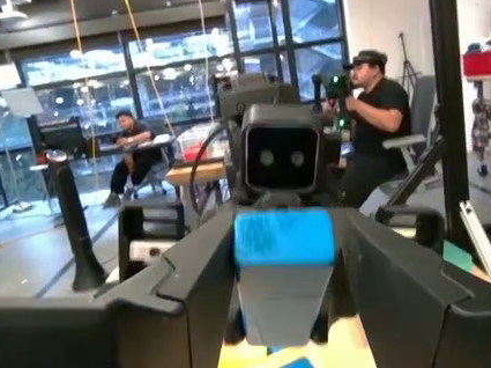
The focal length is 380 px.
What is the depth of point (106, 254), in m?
3.265
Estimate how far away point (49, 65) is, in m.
4.259
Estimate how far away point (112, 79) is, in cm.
426.7
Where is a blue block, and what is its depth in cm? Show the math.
Pixel: (281, 236)
Edges: (235, 239), (333, 236)
Span in pixels = √((333 - 235)² + (239 - 236)²) = 98 px
Physical span ≈ 2.4 cm
Distance from the camera = focal length × physical span / span in pixels = 380 × 2.4 / 98 = 9.3 cm
